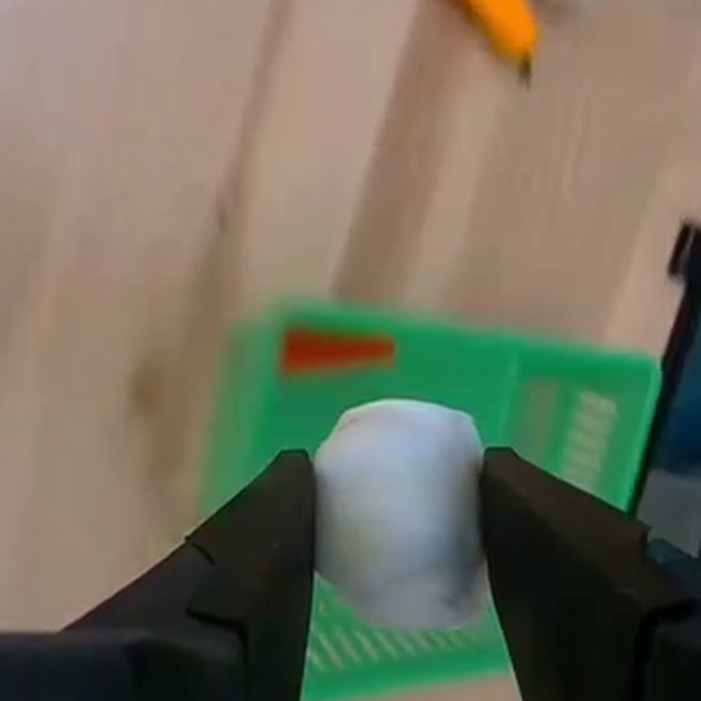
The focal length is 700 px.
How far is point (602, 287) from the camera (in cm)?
30.2
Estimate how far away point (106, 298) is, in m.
0.202
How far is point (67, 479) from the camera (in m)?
0.208
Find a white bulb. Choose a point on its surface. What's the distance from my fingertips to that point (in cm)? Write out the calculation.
Where the fingertips would meet: pixel (389, 491), depth ≈ 11.0 cm
White bulb: pixel (397, 458), depth ≈ 9.9 cm
Ahead = object depth − fingertip depth = 9.9 − 11.0 = -1.1 cm
Right of the fingertips ≈ 0.0 cm
Down from the fingertips ≈ -0.6 cm
Total distance = √(ahead² + right² + down²) = √((-1.1)² + 0.0² + (-0.6)²) = 1.3 cm
